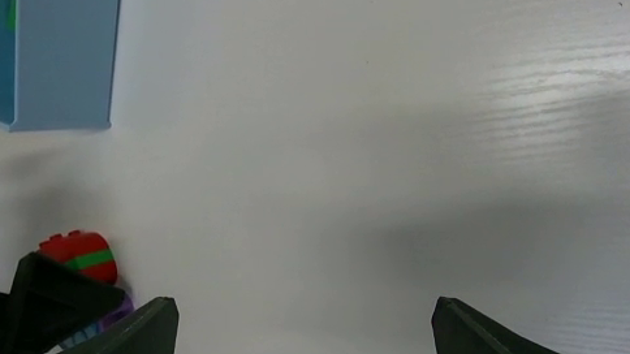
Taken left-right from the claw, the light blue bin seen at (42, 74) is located 16.1 centimeters to the left.
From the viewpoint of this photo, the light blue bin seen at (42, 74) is 30.9 centimeters away.
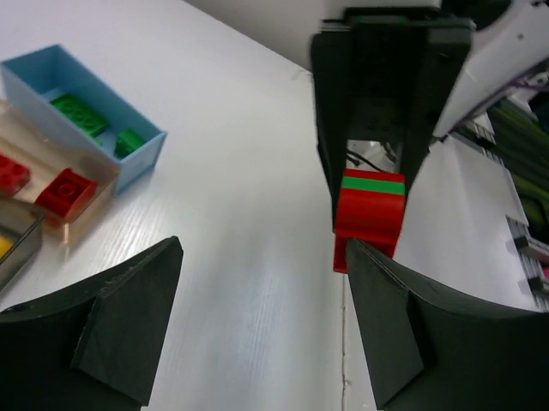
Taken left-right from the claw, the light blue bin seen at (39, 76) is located 27.9 centimeters to the left.
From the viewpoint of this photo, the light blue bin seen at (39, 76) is 40.2 centimeters away.
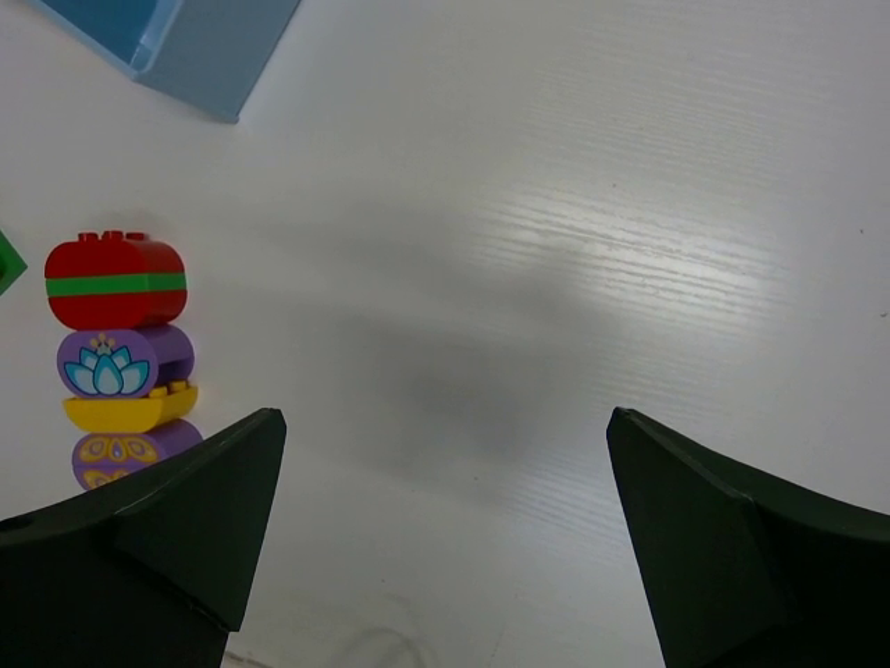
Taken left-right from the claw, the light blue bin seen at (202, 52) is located 10.9 centimeters to the left.
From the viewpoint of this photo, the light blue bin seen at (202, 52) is 24.3 centimeters away.
